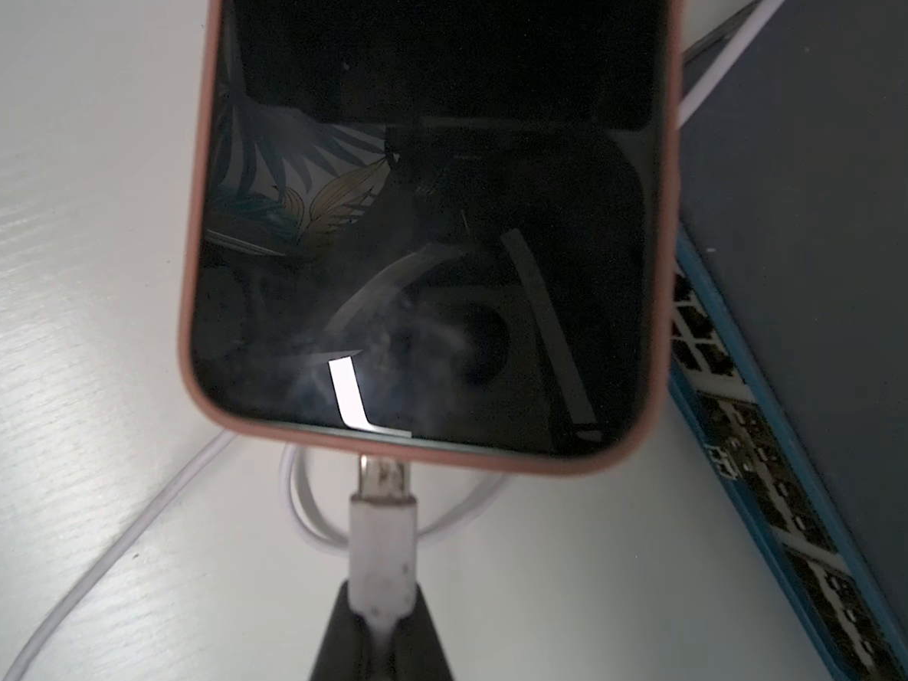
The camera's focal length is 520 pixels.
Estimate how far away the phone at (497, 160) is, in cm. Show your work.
Physical size: about 7.1 cm
Endpoints: (199, 144), (674, 170)
Apparent size = sqrt((674 - 199)^2 + (170 - 144)^2) = 476 px
Depth = focal length * physical size / apparent size = 520 * 7.1 / 476 = 7.8 cm
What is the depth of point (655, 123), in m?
0.072
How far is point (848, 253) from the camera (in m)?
0.160
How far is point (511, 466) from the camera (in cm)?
7.4
